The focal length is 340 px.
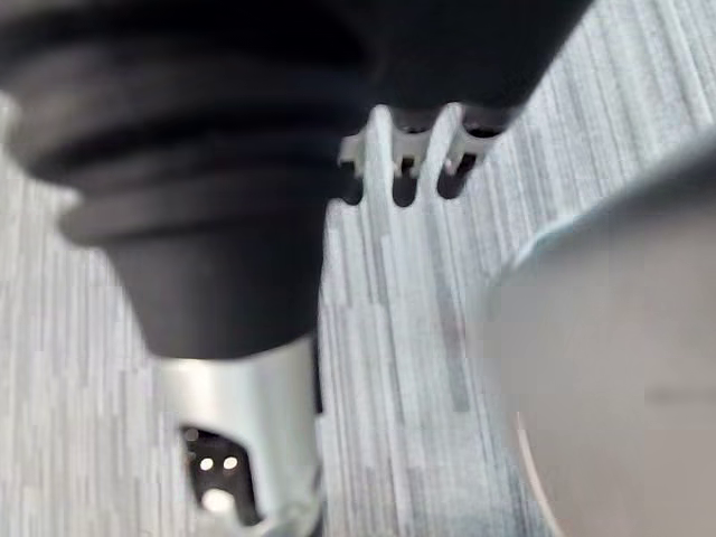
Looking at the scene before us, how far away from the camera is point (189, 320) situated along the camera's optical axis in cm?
6.9

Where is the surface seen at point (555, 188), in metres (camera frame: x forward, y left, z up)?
(0.609, -0.373, 0.167)

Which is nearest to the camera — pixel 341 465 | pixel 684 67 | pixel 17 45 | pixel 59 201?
pixel 17 45

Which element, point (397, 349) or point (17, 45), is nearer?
point (17, 45)

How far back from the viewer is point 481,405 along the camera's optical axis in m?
0.622

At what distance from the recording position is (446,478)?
0.636 m

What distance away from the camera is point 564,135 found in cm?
61.3

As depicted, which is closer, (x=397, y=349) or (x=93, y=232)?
(x=93, y=232)

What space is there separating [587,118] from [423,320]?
18.56 inches

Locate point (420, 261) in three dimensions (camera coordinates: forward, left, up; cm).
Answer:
(71.5, -15.1, 4.2)

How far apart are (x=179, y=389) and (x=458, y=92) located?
0.081 m

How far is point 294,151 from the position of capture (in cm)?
5.0

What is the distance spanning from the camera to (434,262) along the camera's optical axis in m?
0.699

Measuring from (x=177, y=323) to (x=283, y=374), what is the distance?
0.022 meters

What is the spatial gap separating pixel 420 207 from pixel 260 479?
2.330 feet

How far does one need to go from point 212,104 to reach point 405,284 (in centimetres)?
69.6

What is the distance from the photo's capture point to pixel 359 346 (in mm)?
762

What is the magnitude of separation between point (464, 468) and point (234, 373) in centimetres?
69.1

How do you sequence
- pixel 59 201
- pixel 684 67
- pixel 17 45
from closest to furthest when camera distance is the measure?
pixel 17 45, pixel 684 67, pixel 59 201

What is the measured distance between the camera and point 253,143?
0.048m

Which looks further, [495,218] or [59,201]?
[59,201]

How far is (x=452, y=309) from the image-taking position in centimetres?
67.0

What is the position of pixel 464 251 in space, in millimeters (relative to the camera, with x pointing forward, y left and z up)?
(672, -231, 59)
